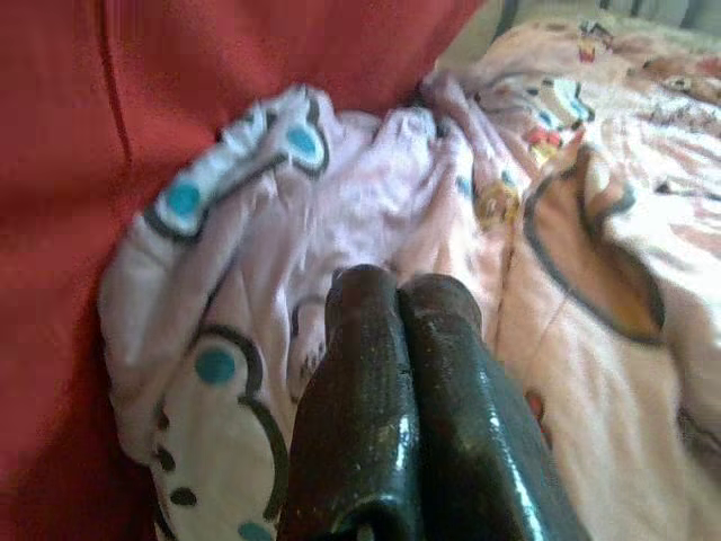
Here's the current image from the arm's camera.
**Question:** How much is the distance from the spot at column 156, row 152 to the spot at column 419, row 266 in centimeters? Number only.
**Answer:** 18.6

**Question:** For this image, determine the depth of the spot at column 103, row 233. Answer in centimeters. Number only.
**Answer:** 26.2

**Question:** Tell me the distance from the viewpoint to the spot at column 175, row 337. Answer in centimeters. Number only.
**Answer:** 30.5

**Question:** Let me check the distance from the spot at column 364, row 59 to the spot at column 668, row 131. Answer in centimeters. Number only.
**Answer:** 53.1

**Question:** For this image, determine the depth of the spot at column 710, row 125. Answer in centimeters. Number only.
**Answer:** 74.1

